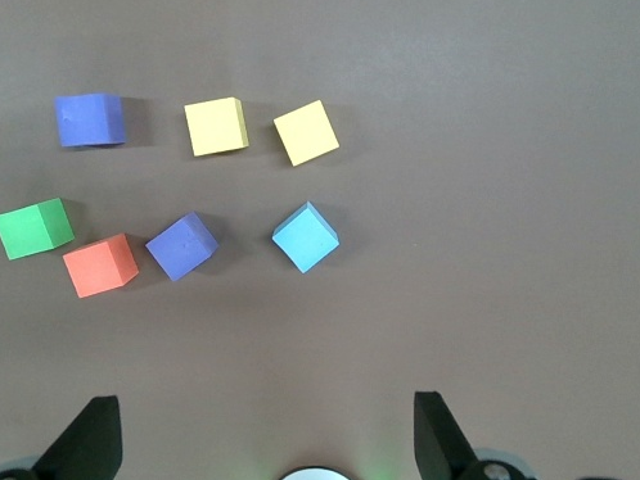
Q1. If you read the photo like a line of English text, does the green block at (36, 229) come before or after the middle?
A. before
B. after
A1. A

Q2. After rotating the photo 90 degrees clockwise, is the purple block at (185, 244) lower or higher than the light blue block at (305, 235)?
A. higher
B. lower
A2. A

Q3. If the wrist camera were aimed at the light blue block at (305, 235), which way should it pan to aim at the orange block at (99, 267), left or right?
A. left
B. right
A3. A

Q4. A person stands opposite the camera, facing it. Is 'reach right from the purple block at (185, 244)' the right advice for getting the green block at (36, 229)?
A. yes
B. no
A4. A

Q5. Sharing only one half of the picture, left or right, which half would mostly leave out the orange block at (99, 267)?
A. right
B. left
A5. A

